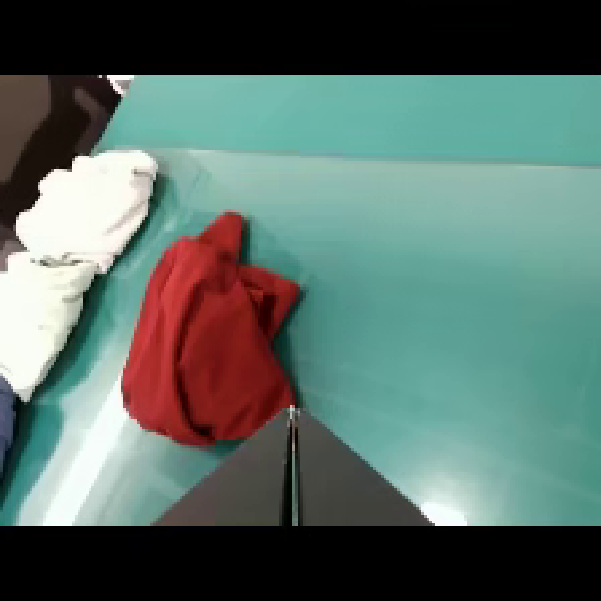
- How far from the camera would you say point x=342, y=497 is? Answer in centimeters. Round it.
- 12 centimeters.
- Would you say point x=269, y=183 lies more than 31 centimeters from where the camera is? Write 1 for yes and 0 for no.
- 1
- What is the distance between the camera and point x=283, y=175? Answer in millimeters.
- It's about 732 millimeters away.
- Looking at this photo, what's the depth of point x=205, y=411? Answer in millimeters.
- 562 millimeters from the camera.
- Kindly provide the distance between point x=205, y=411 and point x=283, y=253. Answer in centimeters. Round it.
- It's about 21 centimeters.
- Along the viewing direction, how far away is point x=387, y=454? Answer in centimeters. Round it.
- It's 51 centimeters away.
